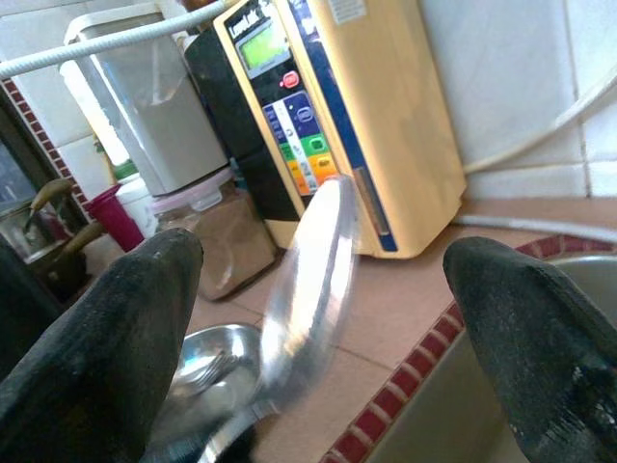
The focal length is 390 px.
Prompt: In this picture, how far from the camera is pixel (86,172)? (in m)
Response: 0.789 metres from the camera.

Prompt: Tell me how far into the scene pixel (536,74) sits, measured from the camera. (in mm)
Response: Roughly 352 millimetres.

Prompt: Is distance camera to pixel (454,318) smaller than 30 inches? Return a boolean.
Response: True

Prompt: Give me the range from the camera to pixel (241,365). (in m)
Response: Estimated at 0.339 metres.

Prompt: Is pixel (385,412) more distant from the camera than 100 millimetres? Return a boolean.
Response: True

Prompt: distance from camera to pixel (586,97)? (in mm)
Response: I'd estimate 327 millimetres.

